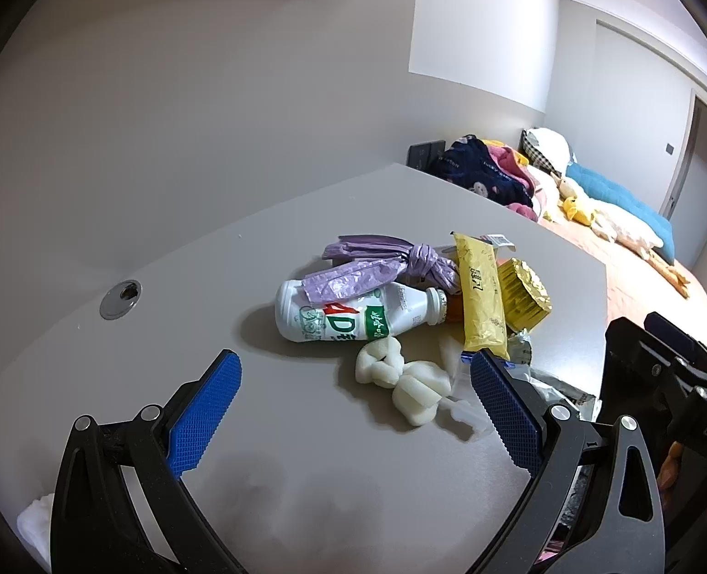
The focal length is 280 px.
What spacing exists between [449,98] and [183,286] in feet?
2.435

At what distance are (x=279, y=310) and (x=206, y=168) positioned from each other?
8.88 inches

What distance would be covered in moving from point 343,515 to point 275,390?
10.8cm

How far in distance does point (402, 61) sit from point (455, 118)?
0.329 metres

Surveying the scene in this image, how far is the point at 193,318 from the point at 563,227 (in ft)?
4.736

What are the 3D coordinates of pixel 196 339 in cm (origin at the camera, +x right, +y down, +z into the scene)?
(-14.5, 4.9, 22.9)

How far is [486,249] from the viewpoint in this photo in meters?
0.257

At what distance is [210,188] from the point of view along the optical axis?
0.319 metres

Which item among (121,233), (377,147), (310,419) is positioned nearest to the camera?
(310,419)

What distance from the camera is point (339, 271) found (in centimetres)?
23.1

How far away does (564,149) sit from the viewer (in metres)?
1.388

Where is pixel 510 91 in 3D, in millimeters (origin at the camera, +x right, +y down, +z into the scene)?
(720, -894, 906)

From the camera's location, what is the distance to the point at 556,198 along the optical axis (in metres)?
1.233

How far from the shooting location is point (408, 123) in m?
0.542

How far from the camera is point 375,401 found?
0.201 metres

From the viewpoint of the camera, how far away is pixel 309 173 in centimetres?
43.2

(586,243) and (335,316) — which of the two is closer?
(335,316)

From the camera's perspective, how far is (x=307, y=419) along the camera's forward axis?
0.187 meters

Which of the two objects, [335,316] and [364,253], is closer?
[335,316]

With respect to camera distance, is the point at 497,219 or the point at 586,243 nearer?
the point at 497,219

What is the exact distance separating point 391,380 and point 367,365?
2.3cm

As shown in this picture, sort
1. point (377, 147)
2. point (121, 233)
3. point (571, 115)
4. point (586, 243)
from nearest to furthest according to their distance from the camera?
1. point (121, 233)
2. point (377, 147)
3. point (586, 243)
4. point (571, 115)

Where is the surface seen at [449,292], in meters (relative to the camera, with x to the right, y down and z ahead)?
(0.083, 0.005, 0.234)
